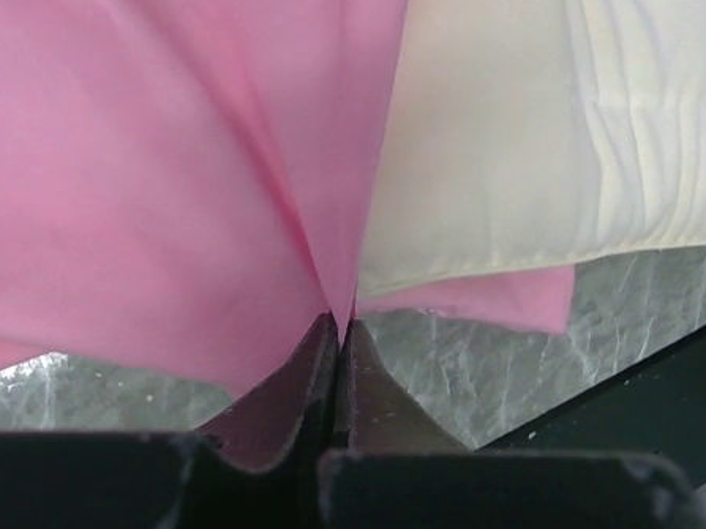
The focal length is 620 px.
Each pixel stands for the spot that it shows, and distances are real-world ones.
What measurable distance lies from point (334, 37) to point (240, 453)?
0.509 feet

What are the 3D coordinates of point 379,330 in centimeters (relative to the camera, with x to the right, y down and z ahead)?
(1.5, 3.6, 33.9)

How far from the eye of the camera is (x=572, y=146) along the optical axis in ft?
0.809

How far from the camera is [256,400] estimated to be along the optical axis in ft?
0.307

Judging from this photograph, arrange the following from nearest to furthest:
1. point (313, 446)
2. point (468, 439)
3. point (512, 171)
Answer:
point (313, 446) < point (512, 171) < point (468, 439)

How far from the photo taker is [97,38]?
7.25 inches

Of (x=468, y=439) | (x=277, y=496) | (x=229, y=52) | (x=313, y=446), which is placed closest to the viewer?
(x=277, y=496)

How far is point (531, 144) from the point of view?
0.239 metres

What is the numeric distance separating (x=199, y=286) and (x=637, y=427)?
0.342 meters

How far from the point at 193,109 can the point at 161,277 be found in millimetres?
55

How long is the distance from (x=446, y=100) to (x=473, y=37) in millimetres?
24

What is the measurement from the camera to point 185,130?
195mm

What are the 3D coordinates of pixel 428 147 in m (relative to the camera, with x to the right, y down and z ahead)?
(0.028, -0.043, 0.225)

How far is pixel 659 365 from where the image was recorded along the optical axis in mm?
418

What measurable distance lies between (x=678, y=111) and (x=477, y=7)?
121 mm

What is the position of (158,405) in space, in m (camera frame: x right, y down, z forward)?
(-0.095, 0.069, 0.304)

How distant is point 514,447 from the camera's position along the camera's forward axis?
0.388 metres

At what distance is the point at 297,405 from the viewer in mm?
91

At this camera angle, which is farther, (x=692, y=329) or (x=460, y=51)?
(x=692, y=329)

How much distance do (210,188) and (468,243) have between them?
0.100m

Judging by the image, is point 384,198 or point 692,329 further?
point 692,329

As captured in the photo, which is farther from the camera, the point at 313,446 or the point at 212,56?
the point at 212,56

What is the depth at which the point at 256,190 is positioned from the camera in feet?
0.670
